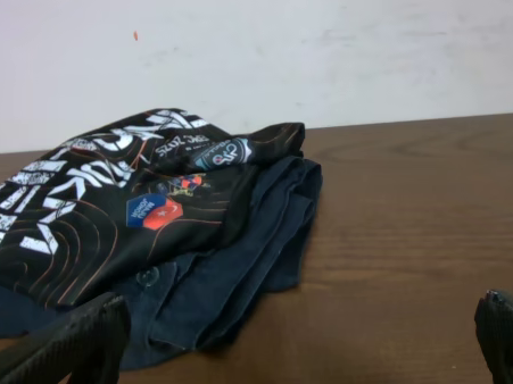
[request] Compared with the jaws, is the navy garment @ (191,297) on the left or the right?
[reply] Left.
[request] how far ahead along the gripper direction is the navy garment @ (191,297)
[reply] 0.110 m.
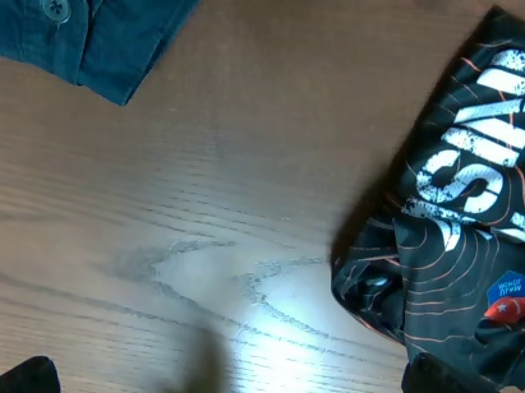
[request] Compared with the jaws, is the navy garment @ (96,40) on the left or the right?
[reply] Left.
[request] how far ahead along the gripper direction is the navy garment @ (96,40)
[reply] 0.189 m.
